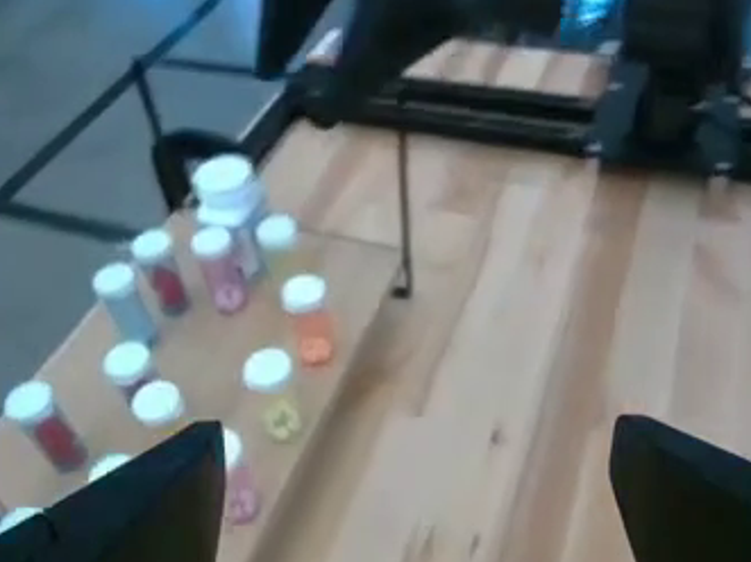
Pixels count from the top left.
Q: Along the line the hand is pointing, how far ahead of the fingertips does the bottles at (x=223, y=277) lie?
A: 394 millimeters.
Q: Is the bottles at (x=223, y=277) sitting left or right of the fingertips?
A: Left.
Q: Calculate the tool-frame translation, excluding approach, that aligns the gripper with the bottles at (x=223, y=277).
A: 99 millimeters to the left, then 88 millimeters down.
